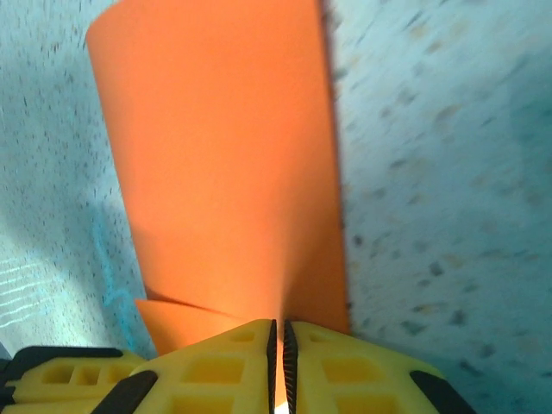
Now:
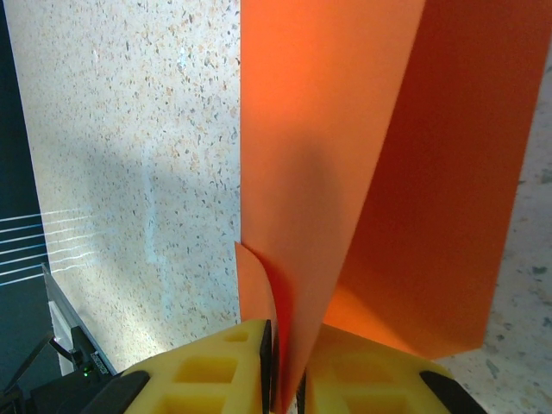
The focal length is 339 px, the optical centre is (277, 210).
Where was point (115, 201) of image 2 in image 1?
[37, 253]
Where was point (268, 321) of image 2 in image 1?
on the gripper
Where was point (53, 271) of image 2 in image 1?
out of view
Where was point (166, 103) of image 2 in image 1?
[64, 157]
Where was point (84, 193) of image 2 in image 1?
[11, 246]
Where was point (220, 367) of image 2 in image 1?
on the gripper
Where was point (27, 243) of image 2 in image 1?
out of view
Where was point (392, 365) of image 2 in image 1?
on the gripper
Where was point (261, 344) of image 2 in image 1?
on the gripper
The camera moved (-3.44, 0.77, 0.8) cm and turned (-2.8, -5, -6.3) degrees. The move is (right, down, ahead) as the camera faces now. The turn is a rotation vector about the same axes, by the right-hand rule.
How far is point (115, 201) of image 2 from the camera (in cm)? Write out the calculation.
Match in image 1: (37, 253)
Lens distortion: small
Without the rotation = (37, 253) rotated by (2.8, 5, 6.3) degrees = (77, 211)
Parallax in x = 77 - 115 = -38 px
Pixels from centre = 77 - 277 = -200 px
Depth = (focal length * move right - pixels from centre * move ahead) / parallax = (339 * (-3.44) - (-200) * 0.8) / (-38) = (-1166.16 - (-160)) / (-38) = -1006.16 / (-38) = 26.5 cm
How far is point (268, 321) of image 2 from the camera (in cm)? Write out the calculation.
Match in image 1: it moves with the camera, so can't triangulate
Estimated depth: about 8.8 cm
